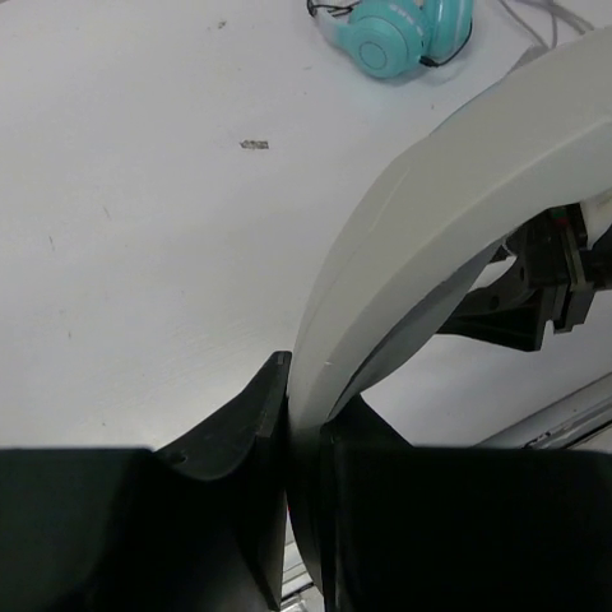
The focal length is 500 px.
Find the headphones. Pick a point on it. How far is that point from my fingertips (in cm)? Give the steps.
Where the fingertips would meet: pixel (308, 366), depth ~ 14.9 cm
Headphones: pixel (393, 37), depth ~ 51.1 cm
Ahead = object depth - fingertip depth = 51.1 - 14.9 = 36.2 cm
Right of the fingertips ~ 7.2 cm
Down from the fingertips ~ -29.7 cm
Straight-line distance = sqrt(ahead**2 + right**2 + down**2) = sqrt(36.2**2 + 7.2**2 + (-29.7)**2) = 47.4 cm
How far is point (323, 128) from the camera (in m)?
0.558
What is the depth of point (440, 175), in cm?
8.0
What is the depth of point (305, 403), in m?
0.094
